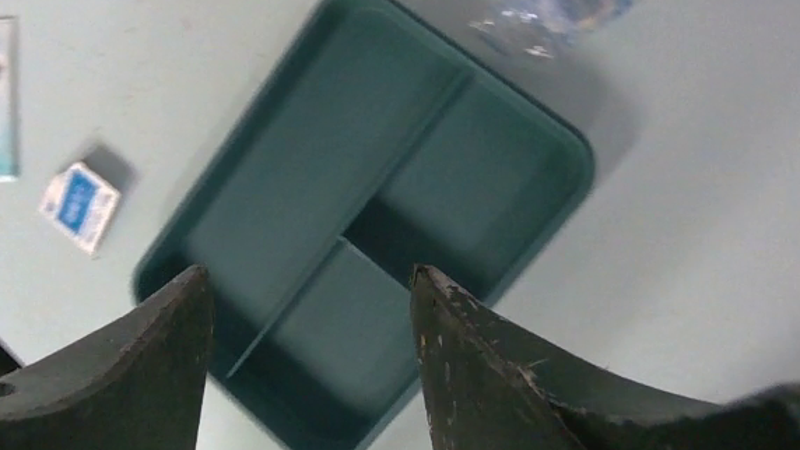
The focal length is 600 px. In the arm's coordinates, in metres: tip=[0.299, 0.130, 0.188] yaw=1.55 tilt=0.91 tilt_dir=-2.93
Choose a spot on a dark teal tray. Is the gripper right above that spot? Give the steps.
Dark teal tray: at (392, 167)
Going straight down, the gripper lands at: (402, 237)
Error right in the image ≈ -0.005 m
Error up in the image ≈ 0.037 m
Image right, in the arm's axes = (cos(yaw), sin(yaw)) = (cos(1.55), sin(1.55)) = (0.021, 1.000)
Image up, in the arm's axes = (-sin(yaw), cos(yaw)) = (-1.000, 0.021)
Move = error right × image right + error up × image up = -0.005 × (0.021, 1.000) + 0.037 × (-1.000, 0.021) = (-0.037, -0.004) m
Goal = tip + move = (0.299, 0.130) + (-0.037, -0.004) = (0.262, 0.126) m
Length of the move = √((-0.037)² + (-0.004)²) = 0.037 m
Lined up (within 0.02 m)? 0.037 ≥ 0.02, so no
